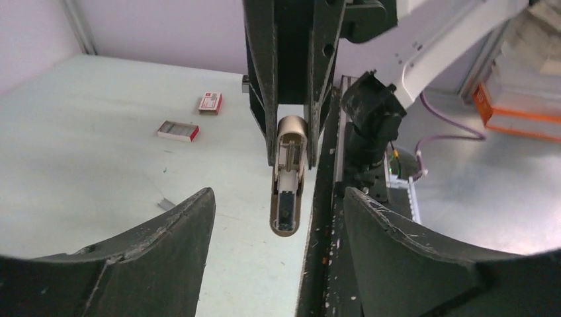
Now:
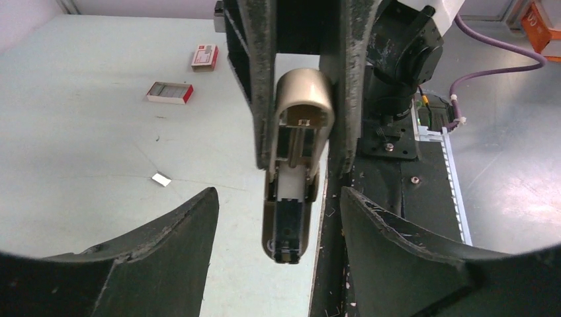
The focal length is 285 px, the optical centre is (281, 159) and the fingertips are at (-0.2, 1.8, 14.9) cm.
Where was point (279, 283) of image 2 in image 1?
[268, 301]
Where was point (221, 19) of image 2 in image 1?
[247, 86]
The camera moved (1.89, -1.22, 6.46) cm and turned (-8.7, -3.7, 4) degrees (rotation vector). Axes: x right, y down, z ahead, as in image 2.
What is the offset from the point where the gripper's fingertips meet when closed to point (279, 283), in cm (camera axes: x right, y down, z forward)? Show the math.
In image 1: (268, 301)
Lens distortion: small
Corrected for the turn = (268, 301) rotated by (8.7, 3.7, -4) degrees = (295, 250)
Disparity in y = 250 - 283 = -33 px
Pixels from centre = 250 - 159 = 91 px
Depth = (focal length * move down - pixels from centre * move ahead) / disparity = (285 * (-1.22) - 91 * 6.46) / (-33) = (-347.7 - 587.86) / (-33) = -935.56 / (-33) = 28.4 cm
Right of the camera = (x - centre x) * depth / focal length = (279 - 281) * 28.4 / 285 = -0.2 cm
Down from the camera = (y - centre y) * depth / focal length = (283 - 159) * 28.4 / 285 = 12.4 cm
Offset = (right, down, depth) - fingertips = (-0.2, 12.4, 28.4) - (-0.2, 1.8, 14.9) = (0.0, 10.6, 13.5) cm
Between the fingers? no
